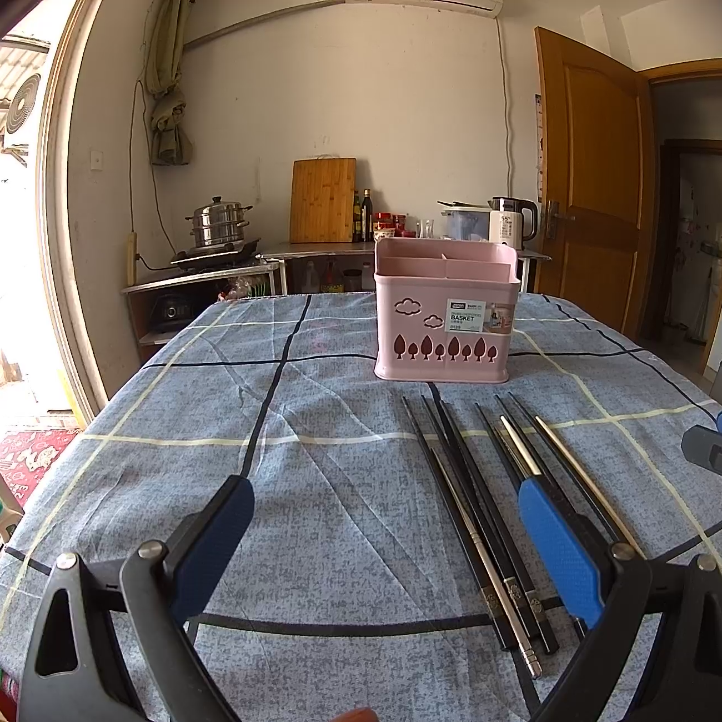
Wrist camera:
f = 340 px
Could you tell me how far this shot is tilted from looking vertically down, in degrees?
65 degrees
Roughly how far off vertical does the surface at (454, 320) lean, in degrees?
1 degree
